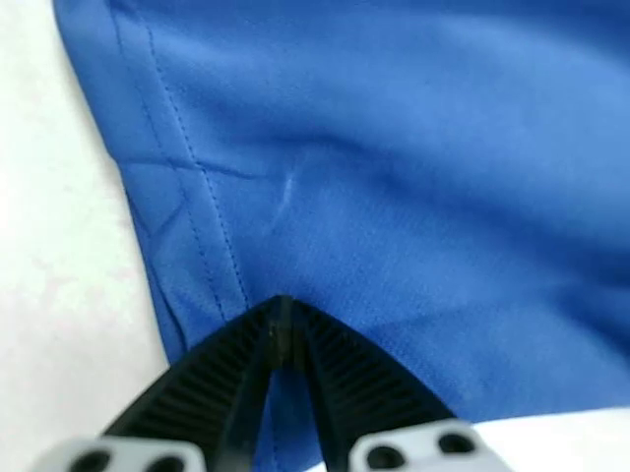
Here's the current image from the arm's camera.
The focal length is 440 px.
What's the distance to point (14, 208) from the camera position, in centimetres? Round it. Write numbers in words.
fourteen centimetres
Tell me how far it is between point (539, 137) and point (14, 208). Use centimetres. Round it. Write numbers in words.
sixteen centimetres
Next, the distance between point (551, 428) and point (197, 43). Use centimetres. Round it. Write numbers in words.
fifteen centimetres
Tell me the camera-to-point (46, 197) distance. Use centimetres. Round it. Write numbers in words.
fourteen centimetres
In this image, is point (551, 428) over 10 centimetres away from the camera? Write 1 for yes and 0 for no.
1
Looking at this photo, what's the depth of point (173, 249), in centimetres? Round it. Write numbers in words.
thirteen centimetres
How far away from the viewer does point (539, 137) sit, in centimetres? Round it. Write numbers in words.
twelve centimetres
